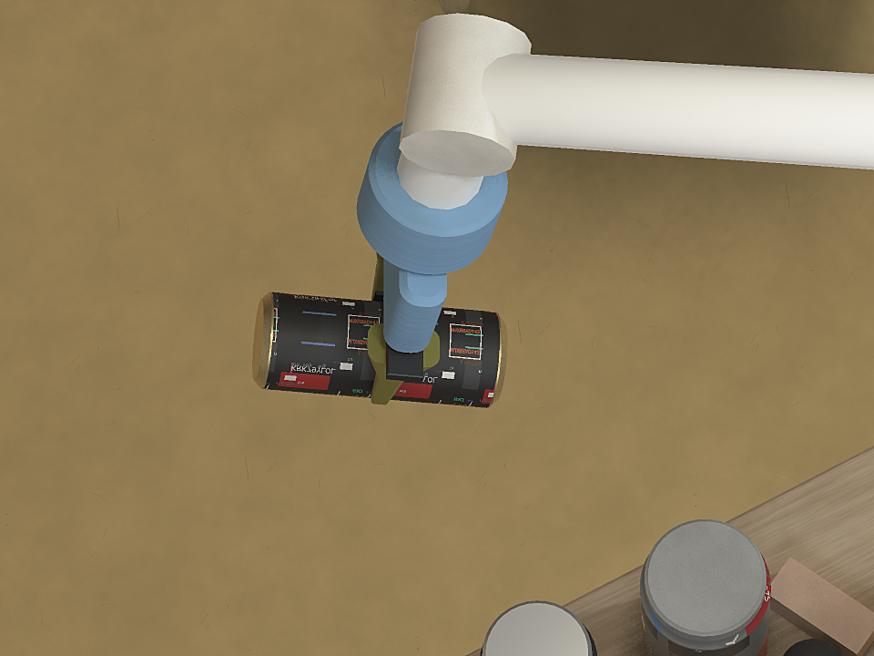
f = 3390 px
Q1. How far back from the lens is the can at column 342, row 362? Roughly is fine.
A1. 1.8 m

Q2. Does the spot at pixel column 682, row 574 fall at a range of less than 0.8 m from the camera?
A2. Nope

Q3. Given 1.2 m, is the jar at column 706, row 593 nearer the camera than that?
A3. Nope

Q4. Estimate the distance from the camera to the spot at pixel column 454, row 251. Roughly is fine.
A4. 1.7 m

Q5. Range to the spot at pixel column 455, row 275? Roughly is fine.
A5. 3.1 m

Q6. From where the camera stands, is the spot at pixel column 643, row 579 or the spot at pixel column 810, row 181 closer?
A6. The spot at pixel column 643, row 579

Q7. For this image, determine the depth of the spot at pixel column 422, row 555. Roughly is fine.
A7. 3.0 m

